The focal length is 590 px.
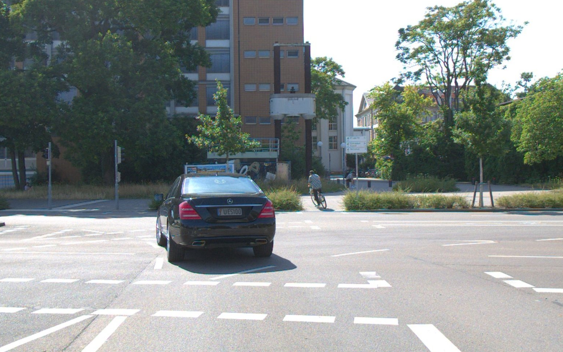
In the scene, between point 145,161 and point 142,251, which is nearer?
point 142,251

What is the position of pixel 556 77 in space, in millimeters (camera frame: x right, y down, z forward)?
(16240, -5547, 34515)

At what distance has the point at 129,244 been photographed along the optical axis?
13.7 metres

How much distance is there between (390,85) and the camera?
67.2 metres

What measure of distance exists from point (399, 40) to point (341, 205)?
105 ft

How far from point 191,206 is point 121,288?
77.7 inches

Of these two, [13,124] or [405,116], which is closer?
[13,124]

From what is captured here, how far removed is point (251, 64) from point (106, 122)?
30.8m

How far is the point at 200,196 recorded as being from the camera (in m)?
9.30

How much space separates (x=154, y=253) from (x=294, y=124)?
43.4m

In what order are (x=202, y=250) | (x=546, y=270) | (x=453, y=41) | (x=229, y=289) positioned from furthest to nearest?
(x=453, y=41) → (x=202, y=250) → (x=546, y=270) → (x=229, y=289)

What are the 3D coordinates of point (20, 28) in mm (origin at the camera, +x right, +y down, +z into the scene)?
(-16331, -8783, 36601)

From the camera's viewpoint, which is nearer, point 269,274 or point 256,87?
point 269,274

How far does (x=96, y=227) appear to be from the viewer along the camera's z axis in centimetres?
1937

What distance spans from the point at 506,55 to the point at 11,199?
4526 cm

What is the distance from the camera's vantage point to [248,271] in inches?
358

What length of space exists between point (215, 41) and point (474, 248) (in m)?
58.7

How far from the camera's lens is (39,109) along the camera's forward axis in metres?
37.1

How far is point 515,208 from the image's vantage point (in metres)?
26.1

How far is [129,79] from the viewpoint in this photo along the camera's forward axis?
4295 centimetres

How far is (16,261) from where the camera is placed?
35.9 ft

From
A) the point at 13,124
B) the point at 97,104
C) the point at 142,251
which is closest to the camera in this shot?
the point at 142,251

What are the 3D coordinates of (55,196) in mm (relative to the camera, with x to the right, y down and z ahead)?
(-15131, 1315, 39346)
